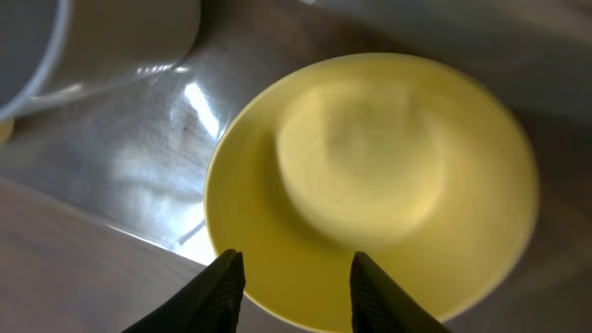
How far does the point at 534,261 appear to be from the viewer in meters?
0.18

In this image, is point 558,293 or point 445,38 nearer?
point 445,38

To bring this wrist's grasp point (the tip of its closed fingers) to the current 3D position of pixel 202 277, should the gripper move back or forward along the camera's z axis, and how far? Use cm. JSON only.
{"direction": "back", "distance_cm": 1.8}

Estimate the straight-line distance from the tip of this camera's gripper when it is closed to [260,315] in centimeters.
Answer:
13.3

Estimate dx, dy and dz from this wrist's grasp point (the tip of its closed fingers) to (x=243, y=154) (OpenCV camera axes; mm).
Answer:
(-24, -40, 52)

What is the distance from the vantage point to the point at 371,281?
74mm

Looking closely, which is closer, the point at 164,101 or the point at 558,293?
the point at 164,101

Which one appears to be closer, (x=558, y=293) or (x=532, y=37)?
(x=532, y=37)

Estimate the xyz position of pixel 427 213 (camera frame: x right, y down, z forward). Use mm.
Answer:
(73, 26, 162)

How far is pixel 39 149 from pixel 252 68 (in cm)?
13.3

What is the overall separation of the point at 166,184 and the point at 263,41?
3.80 inches

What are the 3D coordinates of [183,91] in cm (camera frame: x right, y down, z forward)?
(-5.6, -3.8, 15.3)

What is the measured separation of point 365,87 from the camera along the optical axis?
0.468 ft

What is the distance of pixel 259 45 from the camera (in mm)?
143

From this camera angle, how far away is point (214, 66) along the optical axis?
0.484 ft

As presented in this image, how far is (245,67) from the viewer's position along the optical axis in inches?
5.80

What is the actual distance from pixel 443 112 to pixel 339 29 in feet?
0.20

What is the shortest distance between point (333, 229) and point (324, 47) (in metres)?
0.10

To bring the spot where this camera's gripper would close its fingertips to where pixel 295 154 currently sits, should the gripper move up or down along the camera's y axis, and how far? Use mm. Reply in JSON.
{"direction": "up", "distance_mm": 41}

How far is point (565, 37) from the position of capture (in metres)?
0.13

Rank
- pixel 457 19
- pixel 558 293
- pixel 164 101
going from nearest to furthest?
pixel 457 19 → pixel 164 101 → pixel 558 293

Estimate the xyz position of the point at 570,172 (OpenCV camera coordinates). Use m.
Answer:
(0.146, 0.004, 0.157)

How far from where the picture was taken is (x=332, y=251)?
0.17 m

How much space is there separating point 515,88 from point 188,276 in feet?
0.70

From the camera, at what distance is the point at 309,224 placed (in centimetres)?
17.2

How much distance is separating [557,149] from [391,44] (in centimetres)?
10.3

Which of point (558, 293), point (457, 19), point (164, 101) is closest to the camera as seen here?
point (457, 19)
